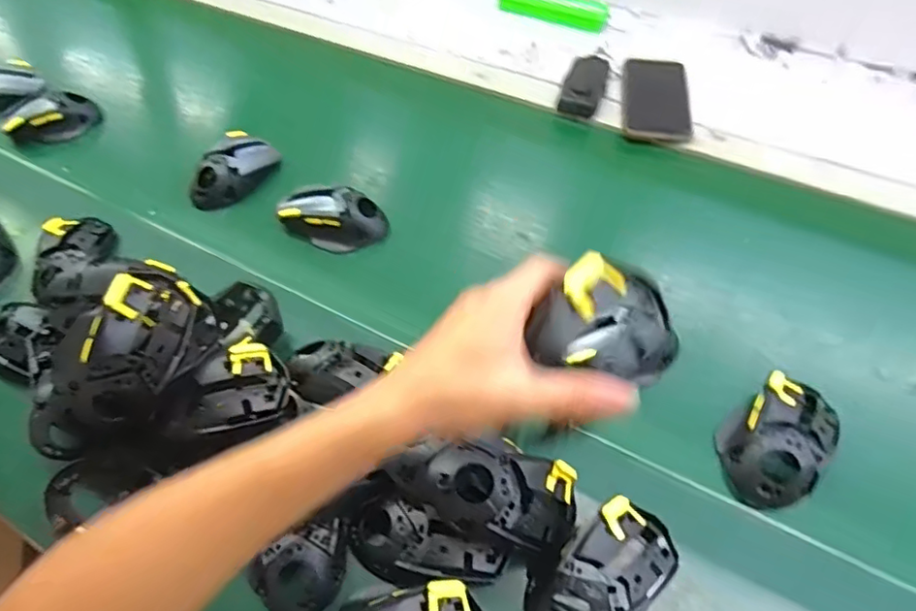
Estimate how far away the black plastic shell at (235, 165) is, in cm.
68.0
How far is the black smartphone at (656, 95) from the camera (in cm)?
73.6
